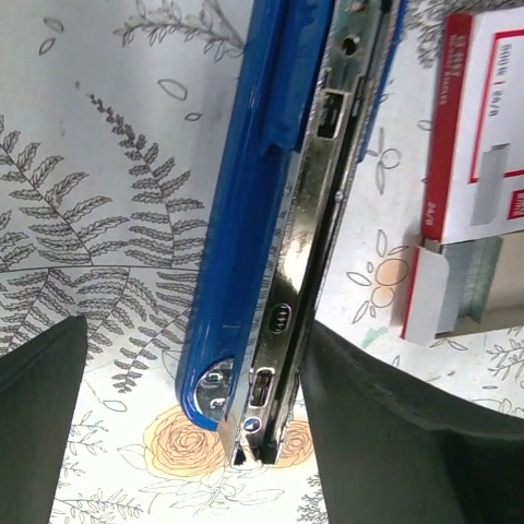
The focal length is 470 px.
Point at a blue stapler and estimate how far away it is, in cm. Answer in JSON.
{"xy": [320, 48], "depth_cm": 10.4}
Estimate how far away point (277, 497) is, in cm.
20.6
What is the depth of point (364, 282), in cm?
16.7
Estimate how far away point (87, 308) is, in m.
0.150
